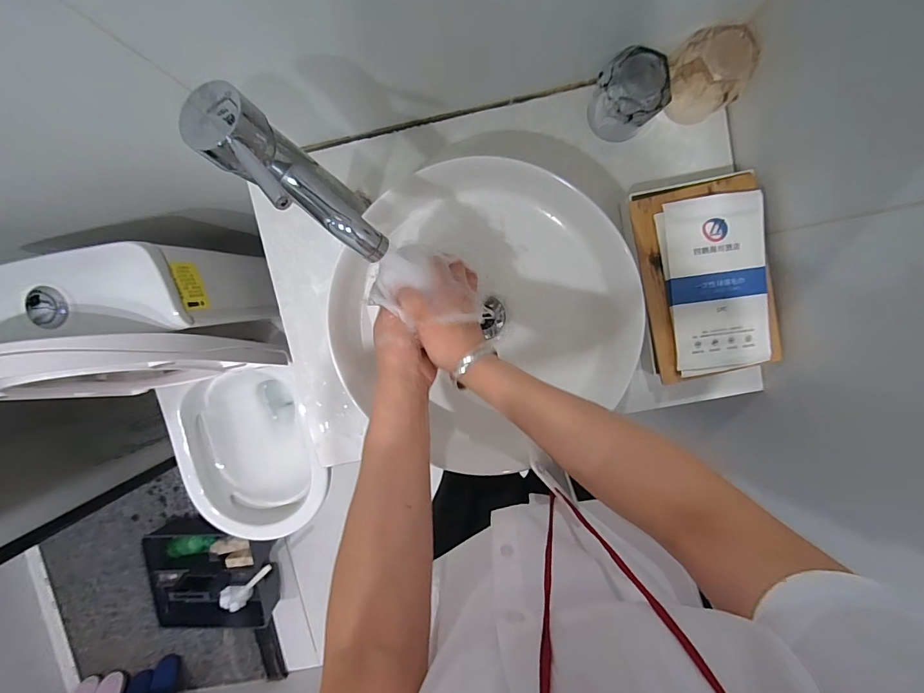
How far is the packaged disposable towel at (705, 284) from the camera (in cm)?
50.7
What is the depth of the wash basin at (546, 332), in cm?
51.9
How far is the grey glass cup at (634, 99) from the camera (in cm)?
50.3
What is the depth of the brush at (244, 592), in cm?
130.1
